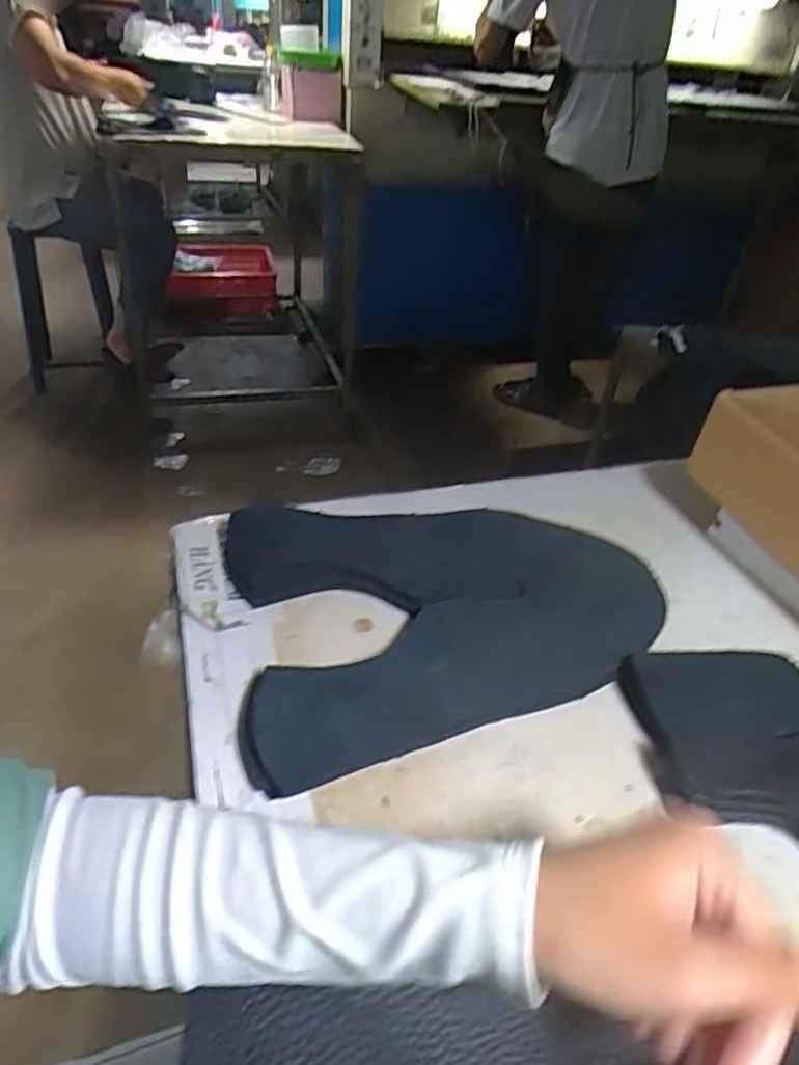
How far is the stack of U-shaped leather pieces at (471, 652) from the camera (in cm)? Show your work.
Opposite edges: (250, 605), (655, 577)
True span ≈ 28.2 cm
Span in pixels = √((655 - 250)² + (605 - 577)²) = 406 px
Focal length ≈ 680 px
Distance from the camera = focal length · true span / span in pixels = 680 · 28.2 / 406 = 47.2 cm
